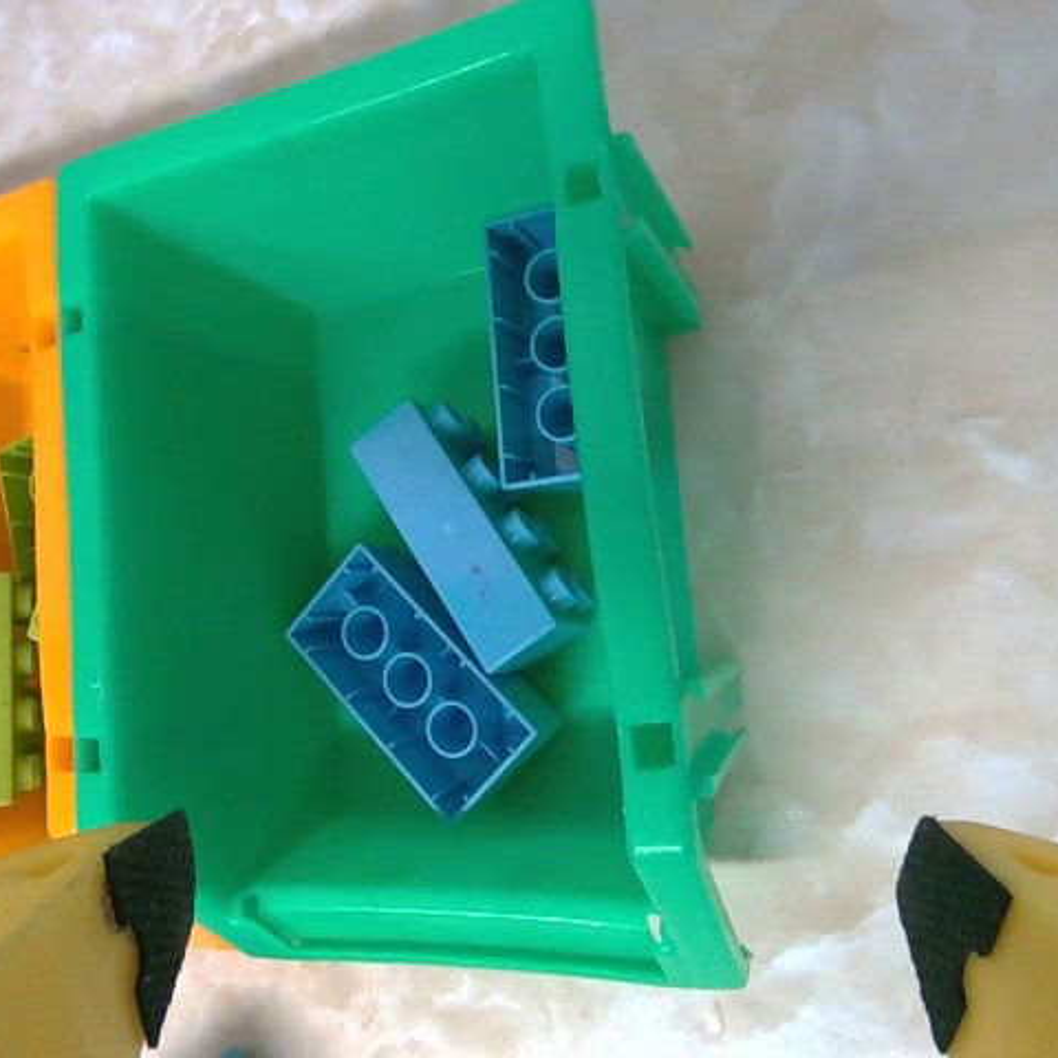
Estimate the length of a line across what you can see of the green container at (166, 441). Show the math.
Real span ≈ 18.4 cm
Edges: (378, 55), (414, 962)
Span in the image = √((414 − 378)² + (962 − 55)²) = 908 px
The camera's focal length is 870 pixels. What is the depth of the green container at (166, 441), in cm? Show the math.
Distance from the camera = focal length × real span ÷ span in the image = 870 × 18.4 ÷ 908 = 17.6 cm
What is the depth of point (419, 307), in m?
0.237
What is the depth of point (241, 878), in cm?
19.6
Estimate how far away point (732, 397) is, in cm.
20.7
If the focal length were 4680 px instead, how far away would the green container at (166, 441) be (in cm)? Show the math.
Distance from the camera = focal length × real span ÷ span in the image = 4680 × 18.4 ÷ 908 = 94.8 cm
